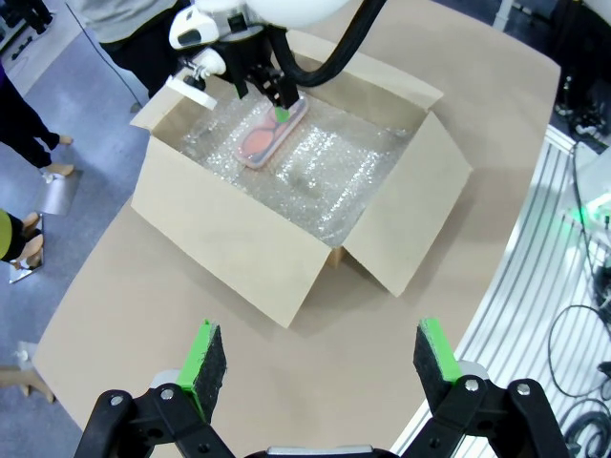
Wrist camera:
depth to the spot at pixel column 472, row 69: 61.2 cm
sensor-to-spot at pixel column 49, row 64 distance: 227.1 cm
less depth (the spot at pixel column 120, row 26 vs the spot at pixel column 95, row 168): the spot at pixel column 120, row 26
